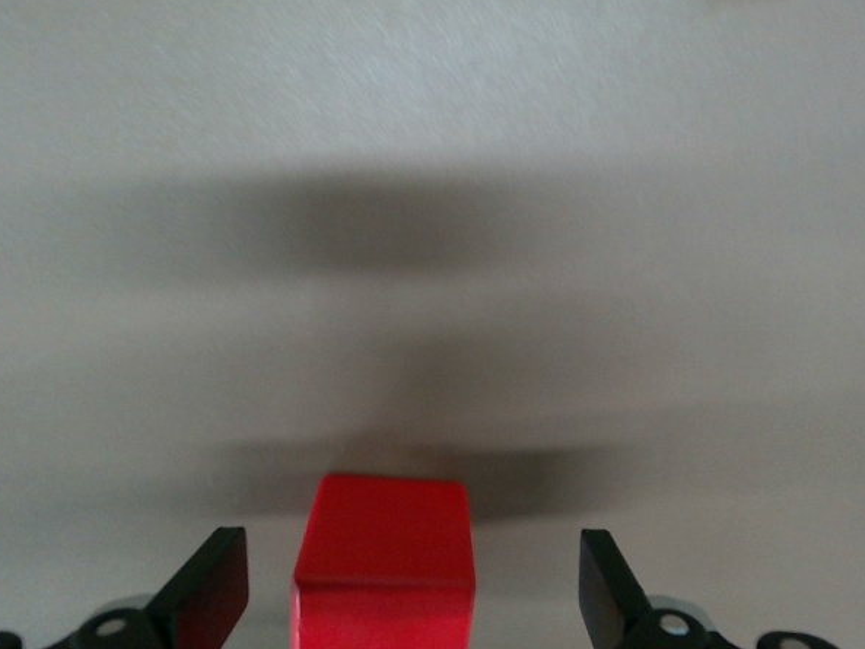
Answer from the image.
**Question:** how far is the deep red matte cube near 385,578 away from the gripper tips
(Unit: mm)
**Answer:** ~15 mm.

